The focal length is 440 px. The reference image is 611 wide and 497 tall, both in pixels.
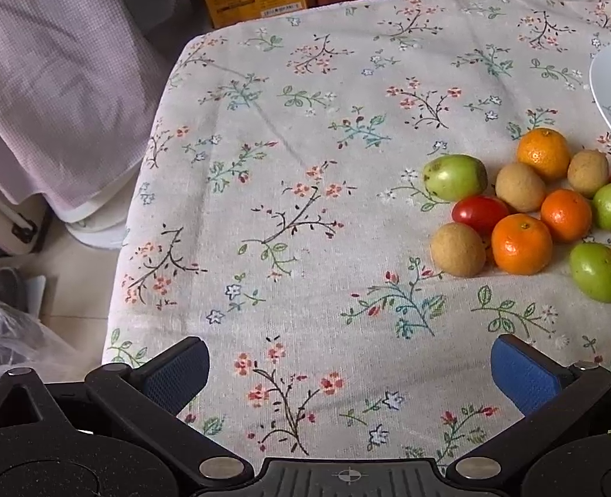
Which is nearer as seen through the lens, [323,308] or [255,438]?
[255,438]

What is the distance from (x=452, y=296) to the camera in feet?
0.70

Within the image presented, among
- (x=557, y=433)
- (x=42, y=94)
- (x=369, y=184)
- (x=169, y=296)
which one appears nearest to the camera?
(x=557, y=433)

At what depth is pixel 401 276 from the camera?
227 mm

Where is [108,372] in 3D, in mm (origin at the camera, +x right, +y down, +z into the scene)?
(-48, 30, 95)

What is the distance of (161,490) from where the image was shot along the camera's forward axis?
5.6 cm

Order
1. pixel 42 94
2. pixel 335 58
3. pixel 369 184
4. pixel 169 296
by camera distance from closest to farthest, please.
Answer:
pixel 169 296, pixel 369 184, pixel 335 58, pixel 42 94

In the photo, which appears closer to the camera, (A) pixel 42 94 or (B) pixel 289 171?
(B) pixel 289 171

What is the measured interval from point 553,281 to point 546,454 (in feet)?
0.57

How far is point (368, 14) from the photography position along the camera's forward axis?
36.0cm

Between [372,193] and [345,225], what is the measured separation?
0.03 m

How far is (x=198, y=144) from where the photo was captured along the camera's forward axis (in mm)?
308

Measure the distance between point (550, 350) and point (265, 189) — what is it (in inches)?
7.53

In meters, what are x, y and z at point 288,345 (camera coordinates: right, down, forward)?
(-0.009, 0.049, 0.218)

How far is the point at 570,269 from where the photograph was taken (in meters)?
0.20

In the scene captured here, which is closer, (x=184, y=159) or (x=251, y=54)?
(x=184, y=159)

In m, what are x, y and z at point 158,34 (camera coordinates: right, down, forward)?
(-0.196, -0.271, 0.494)

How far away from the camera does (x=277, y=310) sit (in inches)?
8.94

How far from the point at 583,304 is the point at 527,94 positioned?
0.562ft

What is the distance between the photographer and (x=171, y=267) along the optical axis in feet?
0.83

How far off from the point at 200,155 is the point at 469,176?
18.5cm

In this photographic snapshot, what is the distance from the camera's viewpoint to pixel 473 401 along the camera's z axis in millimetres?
184

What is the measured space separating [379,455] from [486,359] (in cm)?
6.8
